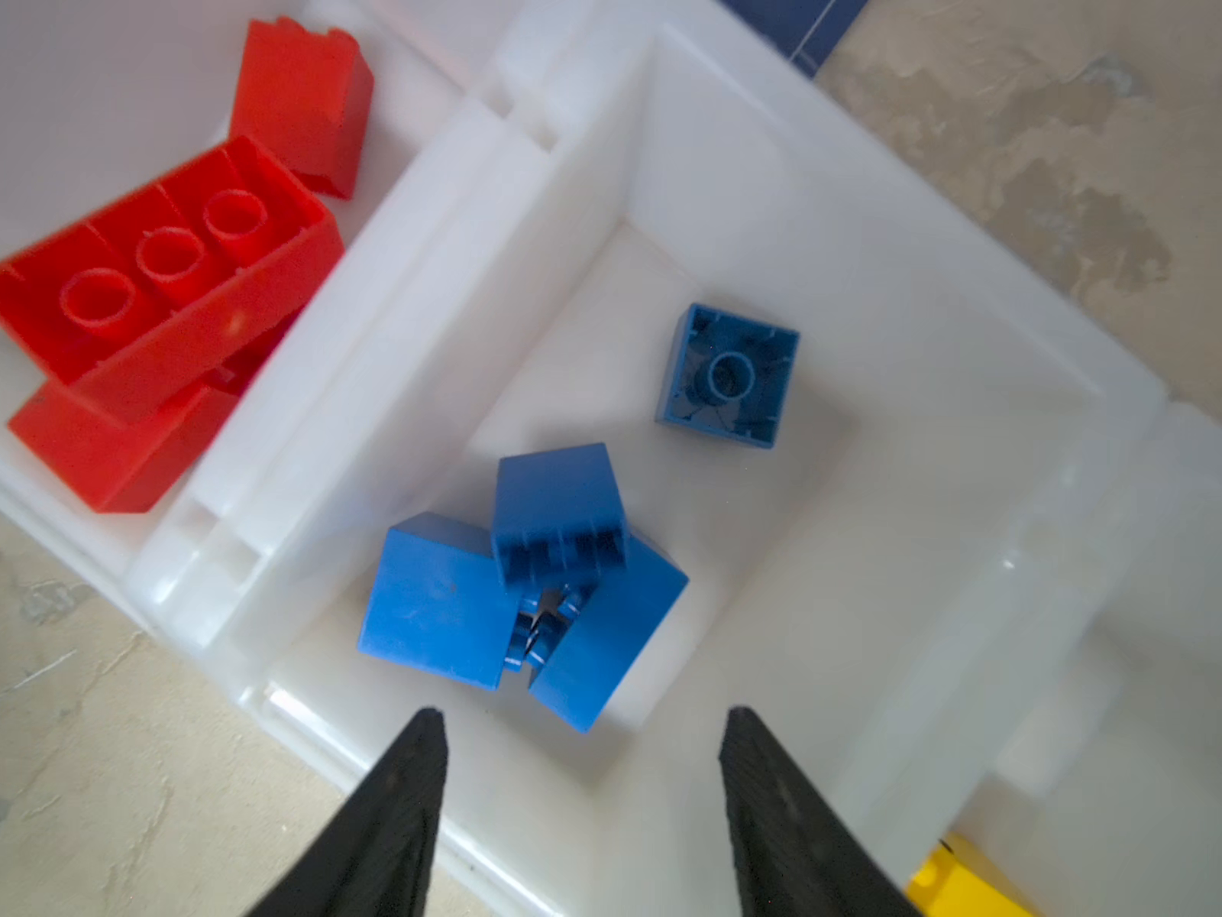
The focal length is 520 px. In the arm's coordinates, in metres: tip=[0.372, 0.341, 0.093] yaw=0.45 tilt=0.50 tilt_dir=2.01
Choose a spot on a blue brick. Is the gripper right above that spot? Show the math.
Blue brick: at (560, 529)
Going straight down, the gripper lands at: (578, 661)
Error right in the picture ~ -0.004 m
Error up in the picture ~ 0.034 m
Picture right, in the arm's axes = (cos(yaw), sin(yaw)) = (cos(0.45), sin(0.45)) = (0.900, 0.435)
Picture up, in the arm's axes = (-sin(yaw), cos(yaw)) = (-0.435, 0.900)
Move = error right * picture right + error up * picture up = -0.004 * (0.900, 0.435) + 0.034 * (-0.435, 0.900) = (-0.018, 0.029) m
Target = tip + move = (0.372, 0.341) + (-0.018, 0.029) = (0.354, 0.370) m
Distance to move = sqrt((-0.018)**2 + 0.029**2) = 0.034 m
Lined up (within 0.02 m)? 0.034 >= 0.02, so no
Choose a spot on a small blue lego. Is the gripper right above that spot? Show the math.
Small blue lego: at (728, 374)
Going straight down, the gripper lands at: (578, 661)
Error right in the picture ~ 0.045 m
Error up in the picture ~ 0.075 m
Picture right, in the arm's axes = (cos(yaw), sin(yaw)) = (cos(0.45), sin(0.45)) = (0.900, 0.435)
Picture up, in the arm's axes = (-sin(yaw), cos(yaw)) = (-0.435, 0.900)
Move = error right * picture right + error up * picture up = 0.045 * (0.900, 0.435) + 0.075 * (-0.435, 0.900) = (0.008, 0.087) m
Target = tip + move = (0.372, 0.341) + (0.008, 0.087) = (0.380, 0.428) m
Distance to move = sqrt(0.008**2 + 0.087**2) = 0.087 m
Lined up (within 0.02 m)? 0.087 >= 0.02, so no
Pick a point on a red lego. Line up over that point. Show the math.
Red lego: at (305, 84)
Going straight down, the gripper lands at: (578, 661)
Error right in the picture ~ -0.080 m
Error up in the picture ~ 0.155 m
Picture right, in the arm's axes = (cos(yaw), sin(yaw)) = (cos(0.45), sin(0.45)) = (0.900, 0.435)
Picture up, in the arm's axes = (-sin(yaw), cos(yaw)) = (-0.435, 0.900)
Move = error right * picture right + error up * picture up = -0.080 * (0.900, 0.435) + 0.155 * (-0.435, 0.900) = (-0.139, 0.105) m
Target = tip + move = (0.372, 0.341) + (-0.139, 0.105) = (0.233, 0.446) m
Distance to move = sqrt((-0.139)**2 + 0.105**2) = 0.174 m
Lined up to begin with (within 0.02 m)? 0.174 >= 0.02, so no
